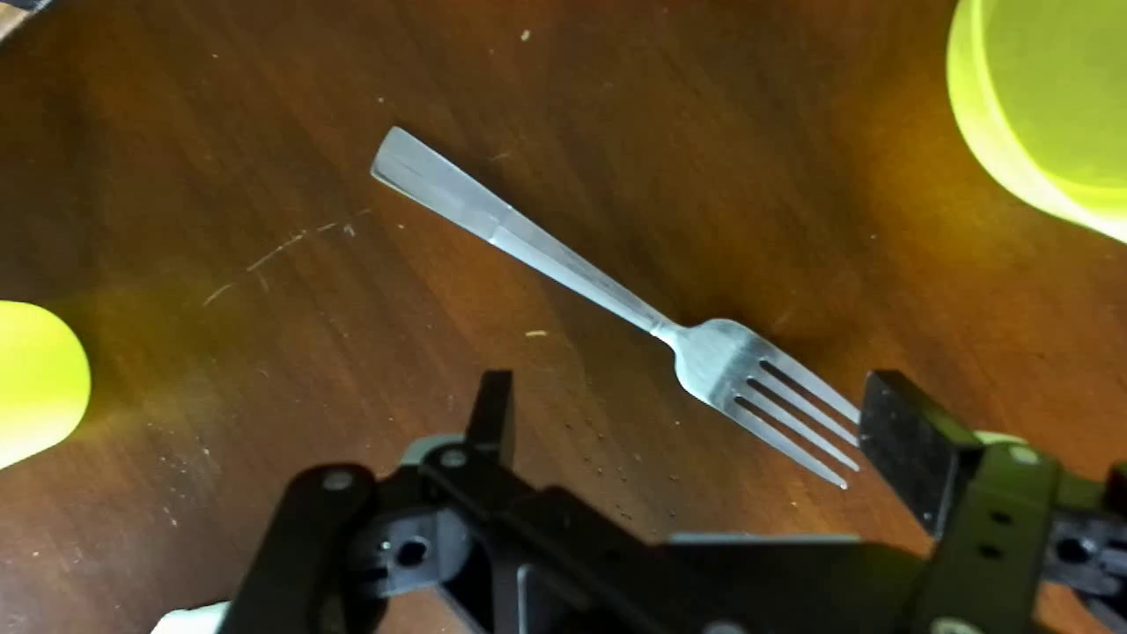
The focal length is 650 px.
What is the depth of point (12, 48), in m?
0.25
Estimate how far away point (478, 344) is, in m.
0.23
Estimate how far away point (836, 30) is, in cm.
19.7
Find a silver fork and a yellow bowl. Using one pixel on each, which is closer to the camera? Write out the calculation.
Silver fork: at (733, 366), depth ≈ 20.9 cm
Yellow bowl: at (45, 368), depth ≈ 23.2 cm
Depths: 20.9 < 23.2
Closer to the camera: silver fork
